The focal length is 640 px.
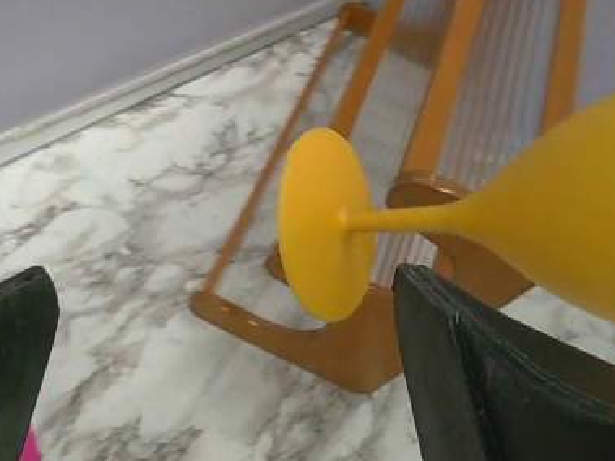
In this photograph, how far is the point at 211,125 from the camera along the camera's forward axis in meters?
0.726

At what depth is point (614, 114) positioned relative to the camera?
180 millimetres

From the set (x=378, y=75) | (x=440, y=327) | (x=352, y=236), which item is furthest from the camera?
(x=378, y=75)

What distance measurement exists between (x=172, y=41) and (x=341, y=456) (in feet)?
1.607

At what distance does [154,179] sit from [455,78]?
35.1cm

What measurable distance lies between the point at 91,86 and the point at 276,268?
1.168ft

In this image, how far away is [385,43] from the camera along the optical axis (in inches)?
25.43

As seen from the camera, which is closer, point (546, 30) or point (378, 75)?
point (546, 30)

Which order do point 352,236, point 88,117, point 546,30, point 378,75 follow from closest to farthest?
1. point 352,236
2. point 546,30
3. point 88,117
4. point 378,75

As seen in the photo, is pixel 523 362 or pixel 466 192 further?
pixel 466 192

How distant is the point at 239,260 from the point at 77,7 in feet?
0.966

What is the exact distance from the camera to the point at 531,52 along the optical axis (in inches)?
19.80

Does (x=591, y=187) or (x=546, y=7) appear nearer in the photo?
(x=591, y=187)

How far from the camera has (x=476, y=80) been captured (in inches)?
18.45

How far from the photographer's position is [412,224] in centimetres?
22.8

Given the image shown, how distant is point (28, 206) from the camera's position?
1.988 ft

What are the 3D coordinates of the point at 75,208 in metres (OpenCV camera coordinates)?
(-0.233, -0.022, 0.621)

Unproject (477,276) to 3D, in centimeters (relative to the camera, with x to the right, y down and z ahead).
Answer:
(10.8, 2.9, 41.7)

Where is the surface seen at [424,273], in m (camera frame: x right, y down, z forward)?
(0.024, 0.009, 0.136)

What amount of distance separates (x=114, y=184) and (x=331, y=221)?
1.510 feet

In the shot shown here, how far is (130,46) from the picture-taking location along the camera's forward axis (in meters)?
0.682

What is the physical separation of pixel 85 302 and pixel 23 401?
48.1 cm

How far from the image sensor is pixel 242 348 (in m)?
0.610
